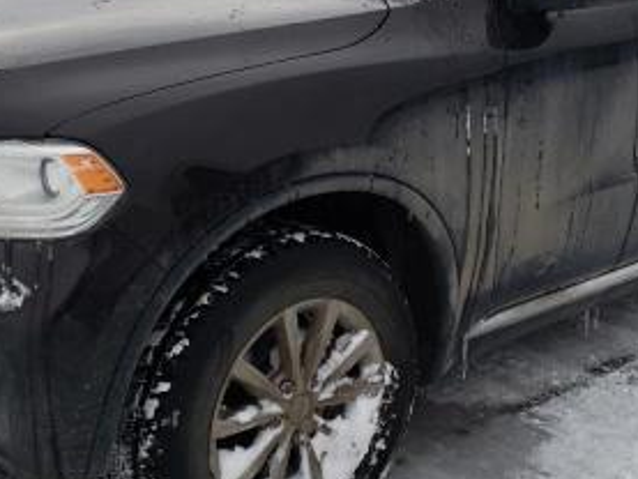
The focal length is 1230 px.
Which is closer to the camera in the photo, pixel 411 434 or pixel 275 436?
pixel 275 436

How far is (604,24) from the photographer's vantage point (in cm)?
326

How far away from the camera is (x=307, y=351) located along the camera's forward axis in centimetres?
271

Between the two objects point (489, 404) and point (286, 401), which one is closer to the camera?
point (286, 401)

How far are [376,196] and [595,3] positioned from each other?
2.74ft

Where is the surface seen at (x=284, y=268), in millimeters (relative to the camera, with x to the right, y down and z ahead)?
(-71, 59, 2562)

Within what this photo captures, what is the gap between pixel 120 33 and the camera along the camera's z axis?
8.51 ft

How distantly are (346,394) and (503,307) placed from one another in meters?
0.62

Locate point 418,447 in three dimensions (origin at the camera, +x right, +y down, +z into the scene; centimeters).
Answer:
(27, 57, 340)

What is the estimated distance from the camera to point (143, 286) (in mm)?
2348

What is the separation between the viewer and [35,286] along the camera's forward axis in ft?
7.44

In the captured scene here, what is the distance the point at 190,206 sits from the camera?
7.82ft

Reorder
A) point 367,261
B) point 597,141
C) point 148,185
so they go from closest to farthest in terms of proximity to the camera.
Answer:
point 148,185 → point 367,261 → point 597,141

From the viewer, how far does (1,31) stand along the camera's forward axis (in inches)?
104

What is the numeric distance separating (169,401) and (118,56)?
697 millimetres

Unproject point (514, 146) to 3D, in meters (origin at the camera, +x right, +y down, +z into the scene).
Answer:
(0.49, -0.23, 3.04)

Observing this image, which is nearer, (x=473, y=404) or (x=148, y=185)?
(x=148, y=185)

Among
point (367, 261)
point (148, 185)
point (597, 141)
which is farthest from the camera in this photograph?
point (597, 141)

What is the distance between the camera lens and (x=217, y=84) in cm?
247

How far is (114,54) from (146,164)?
0.95 feet

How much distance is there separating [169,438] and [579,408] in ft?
5.17

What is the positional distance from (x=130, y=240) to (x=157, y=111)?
257mm

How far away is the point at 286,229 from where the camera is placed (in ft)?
8.63
